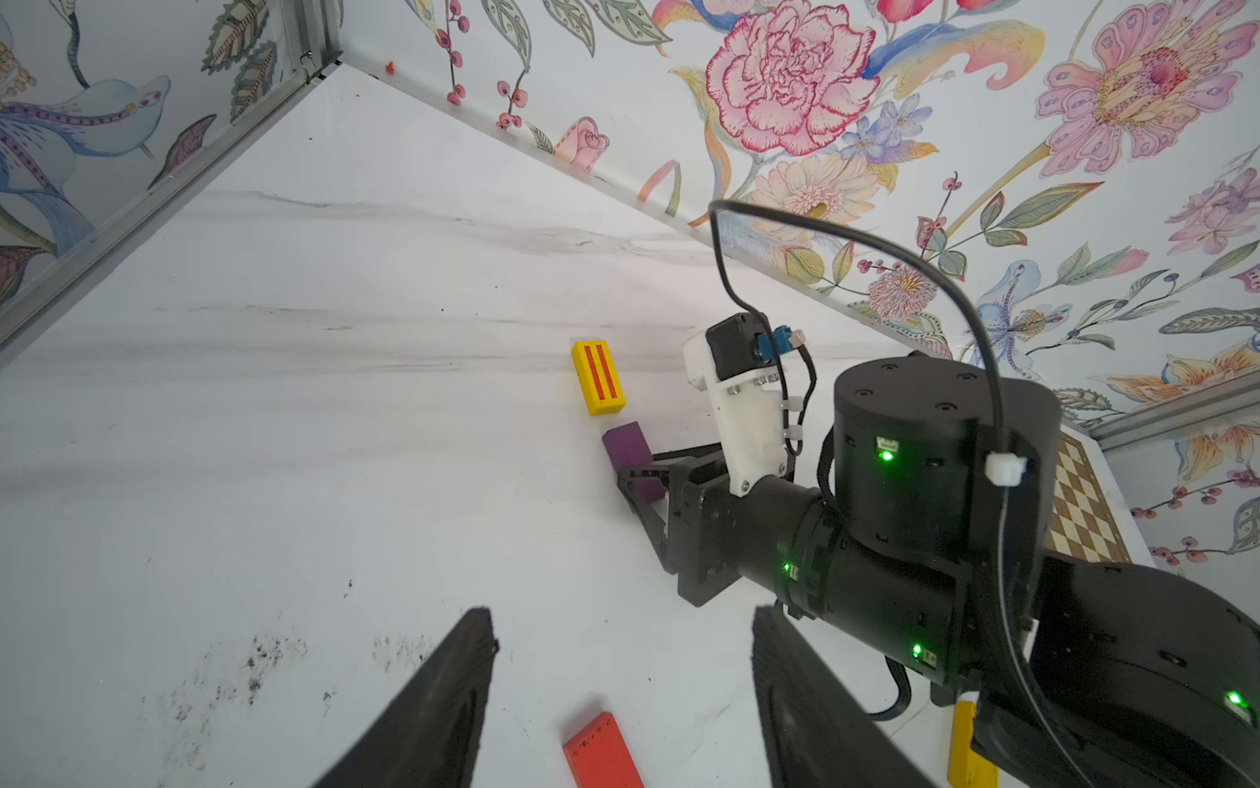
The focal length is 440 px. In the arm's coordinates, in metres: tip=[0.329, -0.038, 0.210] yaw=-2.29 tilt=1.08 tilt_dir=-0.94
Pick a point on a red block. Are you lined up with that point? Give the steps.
Red block: at (602, 750)
Where the gripper would land if lowered straight down: (491, 664)
Offset right in the image ~ 0.064 m
Offset up in the image ~ -0.038 m
Image right, in the arm's axes = (cos(yaw), sin(yaw)) = (cos(-2.29), sin(-2.29)) = (-0.659, -0.752)
Image up, in the arm's axes = (-sin(yaw), cos(yaw)) = (0.752, -0.659)
Move = offset right * image right + offset up * image up = 0.064 * (-0.659, -0.752) + (-0.038) * (0.752, -0.659) = (-0.071, -0.023) m
Target = tip + move = (0.329, -0.038) + (-0.071, -0.023) = (0.258, -0.061) m
Distance to move = sqrt((-0.071)**2 + (-0.023)**2) = 0.075 m
Lined up (within 0.02 m)? 0.075 >= 0.02, so no
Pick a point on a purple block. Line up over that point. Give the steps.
Purple block: at (629, 444)
Where the gripper would land if lowered straight down: (491, 664)
Offset right in the image ~ 0.080 m
Offset up in the image ~ 0.135 m
Image right, in the arm's axes = (cos(yaw), sin(yaw)) = (cos(-2.29), sin(-2.29)) = (-0.659, -0.752)
Image up, in the arm's axes = (-sin(yaw), cos(yaw)) = (0.752, -0.659)
Move = offset right * image right + offset up * image up = 0.080 * (-0.659, -0.752) + 0.135 * (0.752, -0.659) = (0.049, -0.149) m
Target = tip + move = (0.329, -0.038) + (0.049, -0.149) = (0.378, -0.187) m
Distance to move = sqrt(0.049**2 + (-0.149)**2) = 0.157 m
Already lined up (within 0.02 m)? 0.157 >= 0.02, so no
